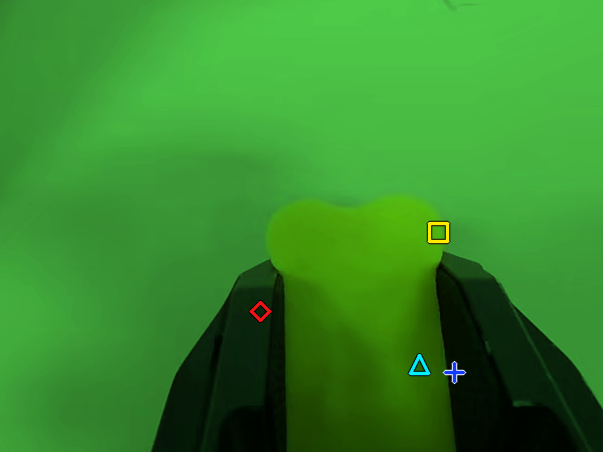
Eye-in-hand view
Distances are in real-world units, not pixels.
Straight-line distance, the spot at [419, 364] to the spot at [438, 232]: 27 mm.
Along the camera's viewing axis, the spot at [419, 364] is 82 mm out.
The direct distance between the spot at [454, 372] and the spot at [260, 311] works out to 33 mm.
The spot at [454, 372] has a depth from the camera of 78 mm.
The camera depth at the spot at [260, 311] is 75 mm.
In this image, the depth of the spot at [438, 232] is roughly 95 mm.
